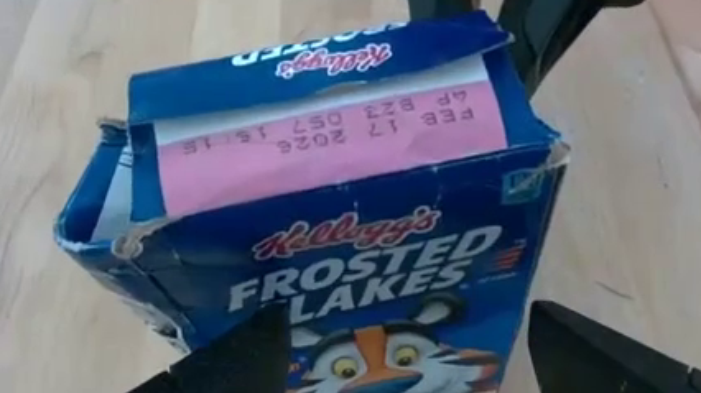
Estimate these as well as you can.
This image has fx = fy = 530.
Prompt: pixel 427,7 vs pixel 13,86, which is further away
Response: Pixel 13,86.

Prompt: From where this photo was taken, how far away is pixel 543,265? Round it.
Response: 8 in.

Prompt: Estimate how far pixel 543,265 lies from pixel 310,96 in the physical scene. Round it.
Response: 6 in.

